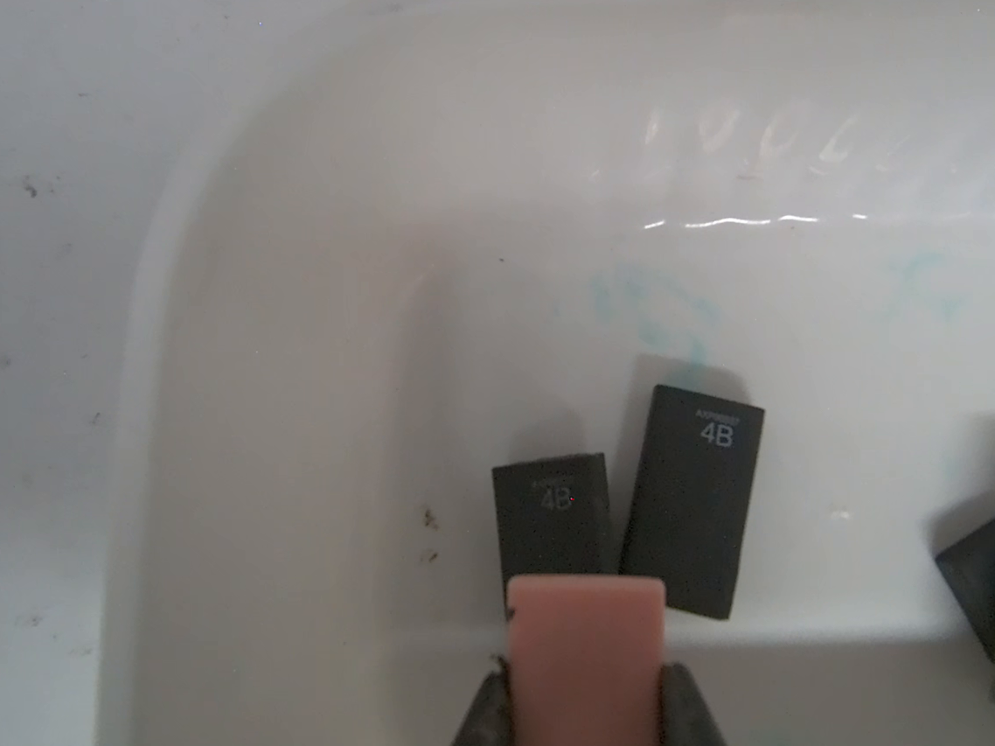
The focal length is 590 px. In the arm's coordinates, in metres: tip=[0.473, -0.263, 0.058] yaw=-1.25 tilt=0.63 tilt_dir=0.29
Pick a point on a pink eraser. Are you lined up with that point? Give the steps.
Pink eraser: at (587, 637)
Spot straight below the gripper: (578, 694)
Gap right in the picture: about 0.001 m
Gap up in the picture: about 0.010 m
Picture right, in the arm's axes = (cos(yaw), sin(yaw)) = (cos(-1.25), sin(-1.25)) = (0.315, -0.949)
Picture up, in the arm's axes = (-sin(yaw), cos(yaw)) = (0.949, 0.315)
Move = gap right * picture right + gap up * picture up = 0.001 * (0.315, -0.949) + 0.010 * (0.949, 0.315) = (0.010, 0.002) m
New position = tip + move = (0.473, -0.263) + (0.010, 0.002) = (0.483, -0.261) m
Distance to move = sqrt(0.010^2 + 0.002^2) = 0.010 m
Lined up (within 0.02 m)? 0.010 < 0.02, so yes
